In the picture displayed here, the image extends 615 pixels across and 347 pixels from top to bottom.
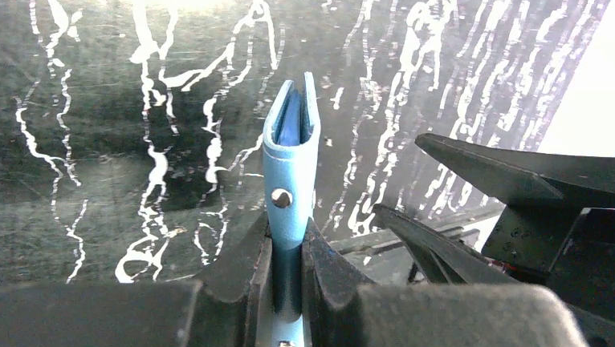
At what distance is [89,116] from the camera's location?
0.502 ft

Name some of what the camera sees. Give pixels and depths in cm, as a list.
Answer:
- holder (291, 165): 9.4 cm

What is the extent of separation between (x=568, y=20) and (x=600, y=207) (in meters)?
0.47

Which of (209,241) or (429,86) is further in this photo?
(429,86)

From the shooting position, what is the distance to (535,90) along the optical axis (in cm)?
53.5

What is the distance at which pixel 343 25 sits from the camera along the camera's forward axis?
0.762 feet

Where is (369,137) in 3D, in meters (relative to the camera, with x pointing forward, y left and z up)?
(0.301, -0.053, 0.031)

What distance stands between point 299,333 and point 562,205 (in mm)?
146

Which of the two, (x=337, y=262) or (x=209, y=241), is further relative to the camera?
(x=209, y=241)

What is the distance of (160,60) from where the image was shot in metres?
0.17

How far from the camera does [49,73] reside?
0.14 metres

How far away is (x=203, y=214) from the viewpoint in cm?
21.7

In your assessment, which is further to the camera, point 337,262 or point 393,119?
point 393,119

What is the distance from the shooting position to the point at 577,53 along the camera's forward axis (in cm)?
59.3

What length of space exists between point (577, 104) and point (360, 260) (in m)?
0.56

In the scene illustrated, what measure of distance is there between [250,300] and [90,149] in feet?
0.45

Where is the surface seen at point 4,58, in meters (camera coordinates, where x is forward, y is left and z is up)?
(0.127, 0.115, 0.044)

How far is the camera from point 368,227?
363 mm
